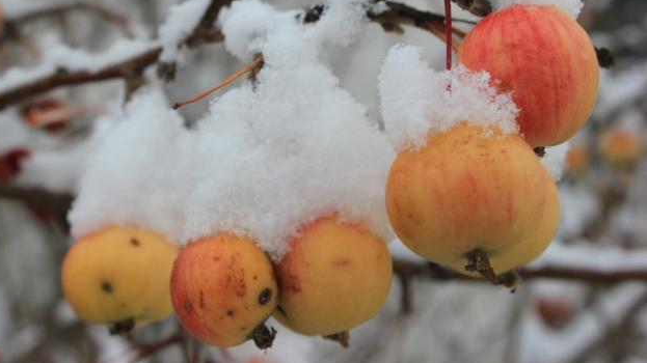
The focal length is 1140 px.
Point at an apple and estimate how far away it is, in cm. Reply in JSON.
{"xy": [468, 196], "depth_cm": 27.9}
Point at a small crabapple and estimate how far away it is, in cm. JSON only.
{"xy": [537, 67], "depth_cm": 29.0}
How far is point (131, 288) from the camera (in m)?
0.353
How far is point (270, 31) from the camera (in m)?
0.336
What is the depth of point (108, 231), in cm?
36.4
